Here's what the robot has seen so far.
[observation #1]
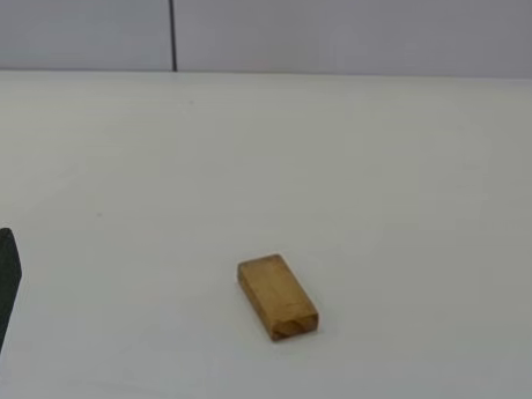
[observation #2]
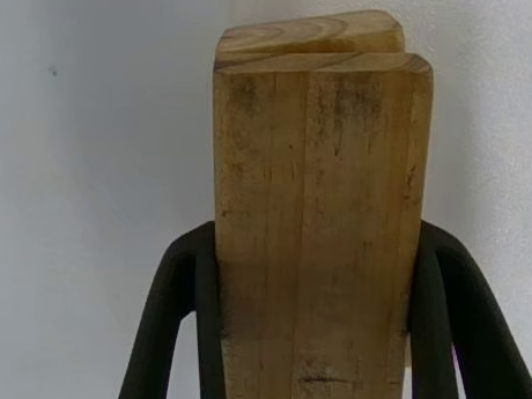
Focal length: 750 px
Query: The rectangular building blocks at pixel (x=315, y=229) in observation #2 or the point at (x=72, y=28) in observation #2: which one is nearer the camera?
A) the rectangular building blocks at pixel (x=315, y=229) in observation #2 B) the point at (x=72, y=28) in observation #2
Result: A
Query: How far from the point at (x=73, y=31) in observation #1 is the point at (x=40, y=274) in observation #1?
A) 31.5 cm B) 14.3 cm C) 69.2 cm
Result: A
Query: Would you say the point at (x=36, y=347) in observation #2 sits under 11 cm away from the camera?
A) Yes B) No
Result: B
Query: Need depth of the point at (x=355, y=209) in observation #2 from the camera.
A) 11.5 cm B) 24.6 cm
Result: A
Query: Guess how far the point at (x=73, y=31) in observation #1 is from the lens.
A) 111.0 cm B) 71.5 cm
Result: B
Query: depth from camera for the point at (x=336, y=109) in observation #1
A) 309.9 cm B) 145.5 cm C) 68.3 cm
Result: C
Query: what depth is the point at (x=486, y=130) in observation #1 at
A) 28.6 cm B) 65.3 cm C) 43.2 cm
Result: B
